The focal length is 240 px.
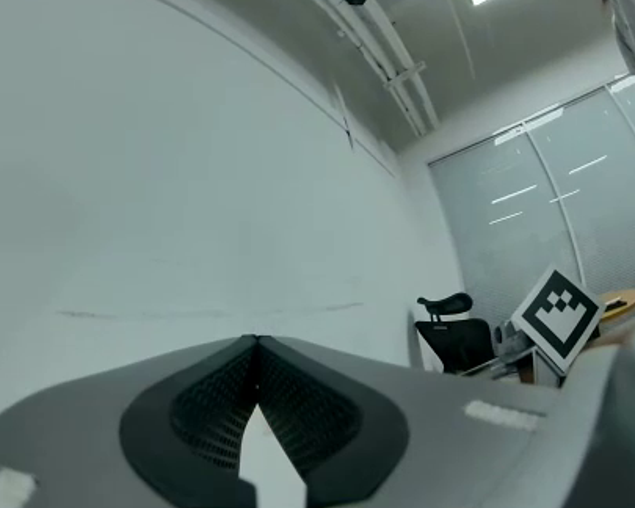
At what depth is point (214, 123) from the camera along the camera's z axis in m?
0.56

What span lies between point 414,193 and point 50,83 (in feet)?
9.03

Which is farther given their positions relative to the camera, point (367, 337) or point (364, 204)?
point (364, 204)

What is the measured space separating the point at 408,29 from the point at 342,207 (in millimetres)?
2534

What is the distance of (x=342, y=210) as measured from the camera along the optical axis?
1076 millimetres

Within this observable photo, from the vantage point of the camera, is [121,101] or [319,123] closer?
[121,101]

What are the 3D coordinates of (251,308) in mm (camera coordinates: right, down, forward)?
(-155, 134, 555)

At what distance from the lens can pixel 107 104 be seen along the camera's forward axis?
31.4 cm

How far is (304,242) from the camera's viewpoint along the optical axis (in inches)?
31.10

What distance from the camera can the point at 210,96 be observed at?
0.57 meters

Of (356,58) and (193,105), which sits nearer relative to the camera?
(193,105)

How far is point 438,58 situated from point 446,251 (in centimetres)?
225.6

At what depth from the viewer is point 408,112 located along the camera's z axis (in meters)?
2.08

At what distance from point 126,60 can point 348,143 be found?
1266 millimetres

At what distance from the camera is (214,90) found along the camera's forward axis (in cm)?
58.5

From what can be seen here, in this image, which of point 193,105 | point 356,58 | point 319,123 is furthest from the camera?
point 356,58

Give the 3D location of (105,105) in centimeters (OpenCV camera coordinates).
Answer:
(-43.5, -31.8, 31.2)

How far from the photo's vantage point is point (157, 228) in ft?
1.29

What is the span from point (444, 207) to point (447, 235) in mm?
302

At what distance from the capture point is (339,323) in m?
0.86

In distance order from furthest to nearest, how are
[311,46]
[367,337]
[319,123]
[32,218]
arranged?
[311,46], [319,123], [367,337], [32,218]

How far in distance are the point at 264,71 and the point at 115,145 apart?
81.1 centimetres

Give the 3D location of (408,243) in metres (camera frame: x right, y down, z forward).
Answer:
(0.725, -0.072, 1.916)
